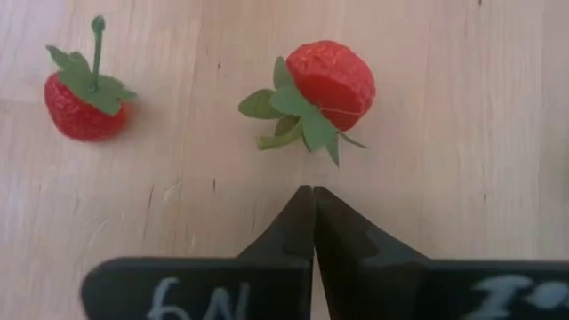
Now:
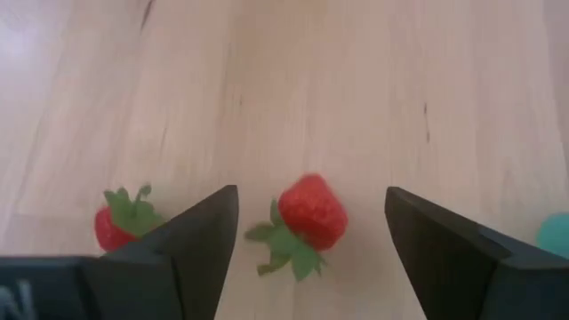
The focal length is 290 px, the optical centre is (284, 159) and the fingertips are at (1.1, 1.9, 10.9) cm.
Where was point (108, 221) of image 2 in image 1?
[62, 90]
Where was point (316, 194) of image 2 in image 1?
[336, 53]
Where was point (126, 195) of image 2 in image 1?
[83, 59]
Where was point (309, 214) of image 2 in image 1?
[327, 69]
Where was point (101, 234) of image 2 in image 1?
[55, 108]
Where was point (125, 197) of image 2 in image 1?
[82, 62]
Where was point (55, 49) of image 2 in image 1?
out of view
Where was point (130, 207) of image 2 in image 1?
[89, 75]
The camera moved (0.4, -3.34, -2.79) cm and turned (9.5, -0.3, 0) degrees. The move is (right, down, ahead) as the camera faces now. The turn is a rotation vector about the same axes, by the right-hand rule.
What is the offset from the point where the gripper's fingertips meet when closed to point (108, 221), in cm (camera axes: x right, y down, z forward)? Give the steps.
In image 1: (62, 90)
Lens distortion: small
Corrected for the turn = (62, 90) rotated by (-9.5, 0.3, 0) degrees = (70, 139)
Parallax in y = 139 − 221 = -82 px
Pixels from centre = 139 − 159 = -20 px
Depth = (focal length × move down − pixels from centre × move ahead) ÷ parallax = (290 × (-3.34) − (-20) × (-2.79)) ÷ (-82) = (-968.6 − 55.8) ÷ (-82) = -1024.4 ÷ (-82) = 12.5 cm
Right of the camera = (x − centre x) × depth ÷ focal length = (108 − 284) × 12.5 ÷ 290 = -7.6 cm
Down from the camera = (y − centre y) × depth ÷ focal length = (221 − 159) × 12.5 ÷ 290 = 2.7 cm
From the fingertips = (right, down, depth) − fingertips = (-7.6, 2.7, 12.5) − (1.1, 1.9, 10.9) = (-8.7, 0.8, 1.6) cm
Between the fingers? no
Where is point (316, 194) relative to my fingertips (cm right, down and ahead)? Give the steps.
In image 1: (336, 53)
Lens distortion: small
Corrected for the turn = (336, 53) rotated by (-9.5, 0.3, 0) degrees = (335, 105)
Parallax in y = 105 − 194 = -89 px
Pixels from centre = 105 − 159 = -54 px
Depth = (focal length × move down − pixels from centre × move ahead) ÷ parallax = (290 × (-3.34) − (-54) × (-2.79)) ÷ (-89) = (-968.6 − 150.66) ÷ (-89) = -1119.26 ÷ (-89) = 12.6 cm
Right of the camera = (x − centre x) × depth ÷ focal length = (316 − 284) × 12.6 ÷ 290 = 1.4 cm
Down from the camera = (y − centre y) × depth ÷ focal length = (194 − 159) × 12.6 ÷ 290 = 1.5 cm
From the fingertips = (right, down, depth) − fingertips = (1.4, 1.5, 12.6) − (1.1, 1.9, 10.9) = (0.3, -0.4, 1.7) cm
Between the fingers? no
